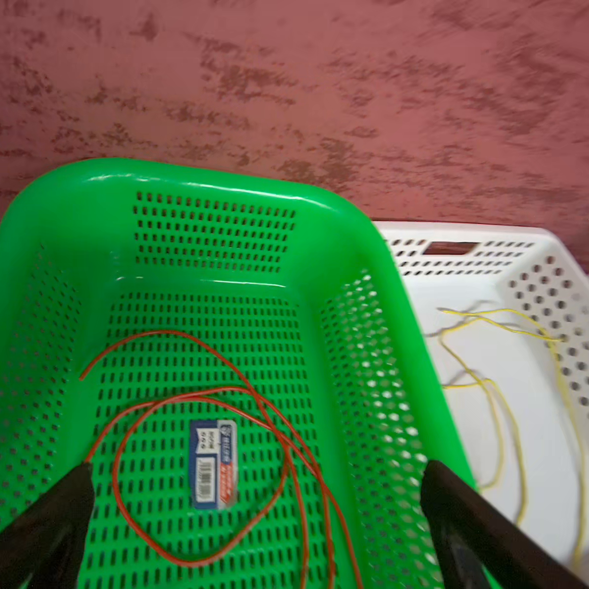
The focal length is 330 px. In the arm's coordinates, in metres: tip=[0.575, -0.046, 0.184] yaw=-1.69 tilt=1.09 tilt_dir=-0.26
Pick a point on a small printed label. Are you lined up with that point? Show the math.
Small printed label: at (213, 463)
Where the gripper would land if it went straight down: (199, 512)
Error right in the image ~ 0.008 m
Error up in the image ~ 0.028 m
Image right, in the arm's axes = (cos(yaw), sin(yaw)) = (cos(-1.69), sin(-1.69)) = (-0.119, -0.993)
Image up, in the arm's axes = (-sin(yaw), cos(yaw)) = (0.993, -0.119)
Move = error right * image right + error up * image up = 0.008 * (-0.119, -0.993) + 0.028 * (0.993, -0.119) = (0.027, -0.011) m
Target = tip + move = (0.575, -0.046) + (0.027, -0.011) = (0.602, -0.057) m
Distance to move = sqrt(0.027**2 + (-0.011)**2) = 0.029 m
Lined up (within 0.02 m)? 0.029 >= 0.02, so no
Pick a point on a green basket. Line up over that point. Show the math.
Green basket: at (198, 176)
Where the gripper would land if it went straight down: (199, 512)
Error right in the image ~ -0.030 m
Error up in the image ~ 0.198 m
Image right, in the arm's axes = (cos(yaw), sin(yaw)) = (cos(-1.69), sin(-1.69)) = (-0.119, -0.993)
Image up, in the arm's axes = (-sin(yaw), cos(yaw)) = (0.993, -0.119)
Move = error right * image right + error up * image up = -0.030 * (-0.119, -0.993) + 0.198 * (0.993, -0.119) = (0.200, 0.006) m
Target = tip + move = (0.575, -0.046) + (0.200, 0.006) = (0.775, -0.040) m
Distance to move = sqrt(0.200**2 + 0.006**2) = 0.200 m
Lined up already (within 0.02 m)? 0.200 >= 0.02, so no
